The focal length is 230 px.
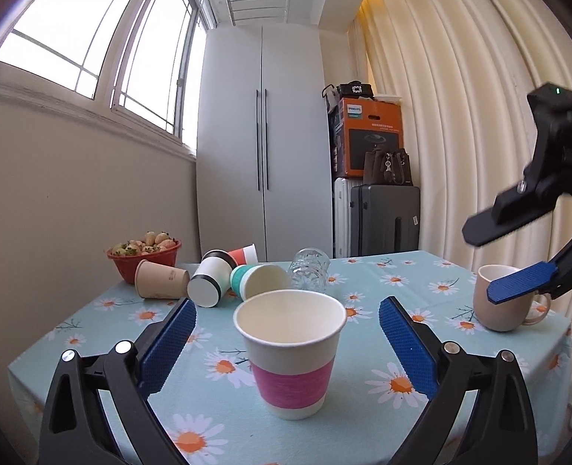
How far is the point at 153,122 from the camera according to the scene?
957 mm

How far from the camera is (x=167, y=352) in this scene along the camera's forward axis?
0.074 meters

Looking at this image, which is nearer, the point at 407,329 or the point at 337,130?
the point at 407,329

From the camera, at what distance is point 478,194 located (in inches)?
29.23

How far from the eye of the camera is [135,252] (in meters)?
0.382

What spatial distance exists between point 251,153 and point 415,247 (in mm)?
1286

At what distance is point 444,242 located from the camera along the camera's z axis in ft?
3.312

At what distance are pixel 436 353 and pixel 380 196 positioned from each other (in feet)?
4.053

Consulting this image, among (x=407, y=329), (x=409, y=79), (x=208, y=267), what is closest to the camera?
(x=407, y=329)

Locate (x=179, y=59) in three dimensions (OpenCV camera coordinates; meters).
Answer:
(-0.795, -1.287, 1.207)

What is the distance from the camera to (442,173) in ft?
3.253

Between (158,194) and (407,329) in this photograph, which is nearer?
(407,329)

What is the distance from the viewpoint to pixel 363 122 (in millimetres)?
1323

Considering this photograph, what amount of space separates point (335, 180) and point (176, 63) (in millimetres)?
1512

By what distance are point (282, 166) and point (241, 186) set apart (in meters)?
0.337

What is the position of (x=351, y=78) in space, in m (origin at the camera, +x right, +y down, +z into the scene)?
(0.559, -1.338, 1.608)

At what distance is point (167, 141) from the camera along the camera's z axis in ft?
3.756

